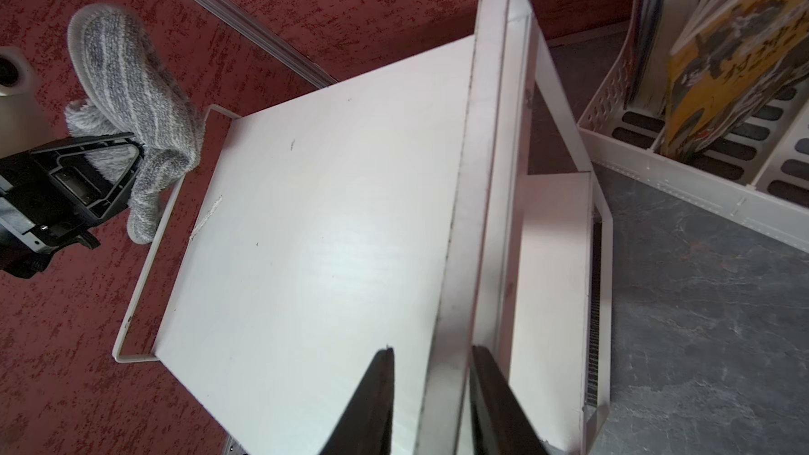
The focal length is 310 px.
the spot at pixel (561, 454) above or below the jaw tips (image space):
below
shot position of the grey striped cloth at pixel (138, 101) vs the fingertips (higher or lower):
higher
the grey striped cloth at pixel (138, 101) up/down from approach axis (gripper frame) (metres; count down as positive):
-0.044
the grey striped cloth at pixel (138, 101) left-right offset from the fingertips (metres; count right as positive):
-0.215
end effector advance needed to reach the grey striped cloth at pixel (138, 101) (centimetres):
16.4
